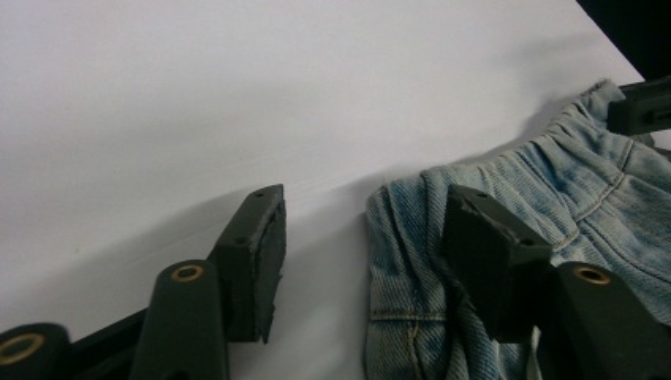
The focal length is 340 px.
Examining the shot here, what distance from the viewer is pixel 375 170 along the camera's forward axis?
15.0cm

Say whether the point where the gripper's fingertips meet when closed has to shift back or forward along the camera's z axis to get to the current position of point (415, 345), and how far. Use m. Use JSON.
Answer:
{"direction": "back", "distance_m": 0.024}

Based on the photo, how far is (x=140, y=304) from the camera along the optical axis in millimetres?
92

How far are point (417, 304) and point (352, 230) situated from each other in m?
0.044

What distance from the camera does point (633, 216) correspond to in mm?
166

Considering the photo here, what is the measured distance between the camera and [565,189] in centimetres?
17.0

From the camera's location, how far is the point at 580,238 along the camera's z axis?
0.497 feet

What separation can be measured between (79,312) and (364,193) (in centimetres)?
9.9

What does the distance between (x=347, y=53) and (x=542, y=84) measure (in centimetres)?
17.6

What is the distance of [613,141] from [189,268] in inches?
8.92

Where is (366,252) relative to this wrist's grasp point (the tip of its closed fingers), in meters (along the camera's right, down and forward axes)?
(0.002, 0.016, 0.015)

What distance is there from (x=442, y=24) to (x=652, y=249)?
177 mm

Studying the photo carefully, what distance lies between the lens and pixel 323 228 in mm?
126

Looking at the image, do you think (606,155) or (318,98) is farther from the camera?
(606,155)

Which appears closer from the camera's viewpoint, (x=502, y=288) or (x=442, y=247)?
(x=502, y=288)

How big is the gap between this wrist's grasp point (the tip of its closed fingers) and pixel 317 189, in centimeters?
2.6

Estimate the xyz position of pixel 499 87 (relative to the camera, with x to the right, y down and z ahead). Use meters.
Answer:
(0.110, -0.069, 0.231)

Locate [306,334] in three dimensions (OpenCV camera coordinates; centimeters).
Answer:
(-0.9, 4.5, 10.7)

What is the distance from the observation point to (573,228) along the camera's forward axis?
150mm

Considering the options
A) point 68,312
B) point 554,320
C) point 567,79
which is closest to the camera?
point 554,320

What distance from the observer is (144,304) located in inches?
3.63

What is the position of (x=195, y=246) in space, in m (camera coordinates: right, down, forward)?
(-0.043, 0.017, 0.104)

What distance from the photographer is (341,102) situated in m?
0.159

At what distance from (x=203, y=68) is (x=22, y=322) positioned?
9.7 cm

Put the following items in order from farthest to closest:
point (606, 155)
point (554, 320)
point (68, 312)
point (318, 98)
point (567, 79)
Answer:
point (567, 79) → point (606, 155) → point (318, 98) → point (68, 312) → point (554, 320)

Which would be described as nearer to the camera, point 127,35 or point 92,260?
point 92,260

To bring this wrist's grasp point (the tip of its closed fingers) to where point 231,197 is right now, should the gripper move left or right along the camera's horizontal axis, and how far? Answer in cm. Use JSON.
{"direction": "left", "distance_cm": 4.5}
